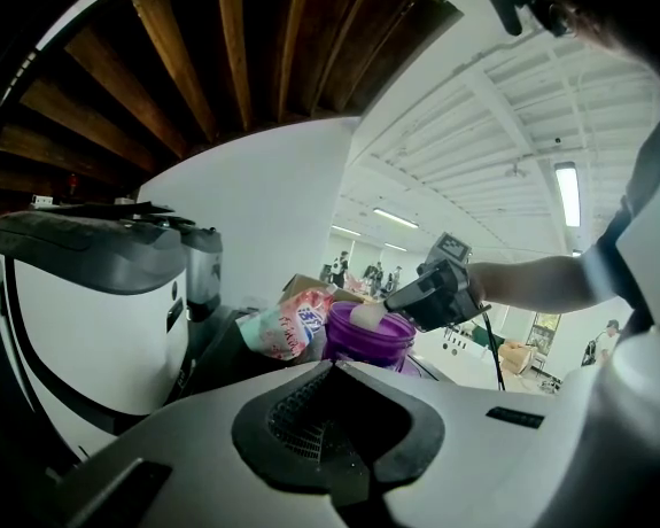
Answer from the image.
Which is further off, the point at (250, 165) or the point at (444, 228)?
The point at (444, 228).
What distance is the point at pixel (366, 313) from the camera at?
About 27 centimetres.
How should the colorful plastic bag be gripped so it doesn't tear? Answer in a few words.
Gently, without pulling hard
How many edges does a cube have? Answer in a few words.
Twelve edges
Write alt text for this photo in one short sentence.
A wide-angle view of a workspace where a person's arm reaches toward a black device beside a purple container.
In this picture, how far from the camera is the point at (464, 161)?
About 161 centimetres.
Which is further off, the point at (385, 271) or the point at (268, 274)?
The point at (385, 271).
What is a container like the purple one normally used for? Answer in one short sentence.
It is used for holding or carrying things.
